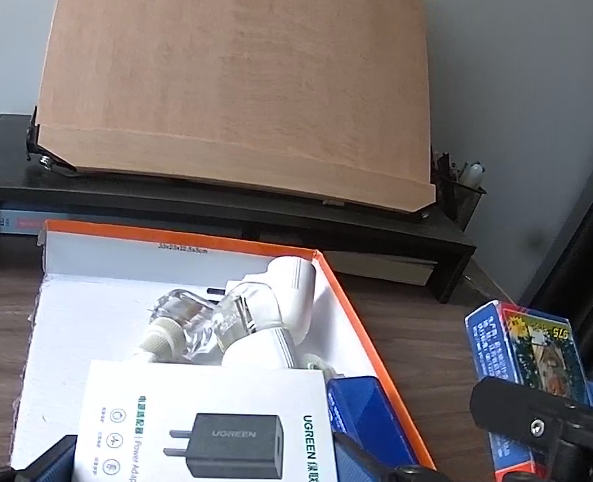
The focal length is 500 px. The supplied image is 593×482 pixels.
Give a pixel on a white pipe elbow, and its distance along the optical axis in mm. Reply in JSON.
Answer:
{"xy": [291, 291], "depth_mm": 359}

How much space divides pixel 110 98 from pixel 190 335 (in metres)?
0.214

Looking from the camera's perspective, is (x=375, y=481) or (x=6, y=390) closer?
(x=375, y=481)

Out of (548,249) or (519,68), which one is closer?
(519,68)

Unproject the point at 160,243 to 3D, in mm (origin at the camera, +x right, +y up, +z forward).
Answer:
(-107, -1, 383)

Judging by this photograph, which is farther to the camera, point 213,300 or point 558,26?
point 558,26

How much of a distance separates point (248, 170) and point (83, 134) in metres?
0.139

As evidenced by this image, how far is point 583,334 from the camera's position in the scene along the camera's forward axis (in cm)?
80.6

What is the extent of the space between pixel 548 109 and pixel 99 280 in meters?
0.734

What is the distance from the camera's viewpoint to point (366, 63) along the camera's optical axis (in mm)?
499

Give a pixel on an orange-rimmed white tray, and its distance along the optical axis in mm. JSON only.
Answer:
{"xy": [88, 289], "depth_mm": 361}

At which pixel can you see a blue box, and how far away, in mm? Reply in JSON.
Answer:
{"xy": [368, 419], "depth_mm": 261}

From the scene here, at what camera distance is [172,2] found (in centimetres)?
41.5

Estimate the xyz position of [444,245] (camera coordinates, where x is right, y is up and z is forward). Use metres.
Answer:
(0.152, 0.000, 0.494)

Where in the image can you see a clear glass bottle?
(188,319)

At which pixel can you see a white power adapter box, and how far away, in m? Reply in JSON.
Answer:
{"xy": [205, 454], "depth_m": 0.121}

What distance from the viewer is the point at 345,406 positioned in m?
0.266

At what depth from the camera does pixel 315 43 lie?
0.474 meters

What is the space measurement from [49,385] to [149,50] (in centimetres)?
29.2

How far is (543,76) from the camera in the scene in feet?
2.301

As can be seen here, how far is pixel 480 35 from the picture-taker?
633mm

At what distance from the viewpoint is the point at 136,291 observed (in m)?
0.378
